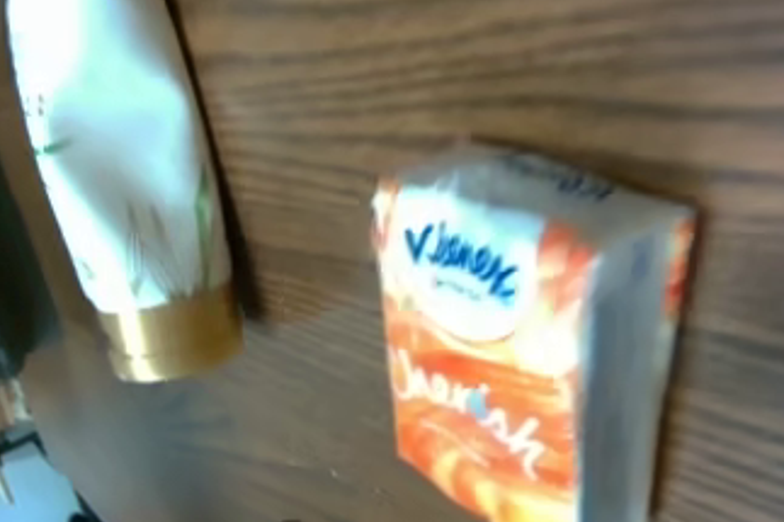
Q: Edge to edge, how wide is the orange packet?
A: ~5.3 centimetres.
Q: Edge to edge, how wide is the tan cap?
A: ~2.5 centimetres.
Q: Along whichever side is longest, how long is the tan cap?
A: ~4.4 centimetres.
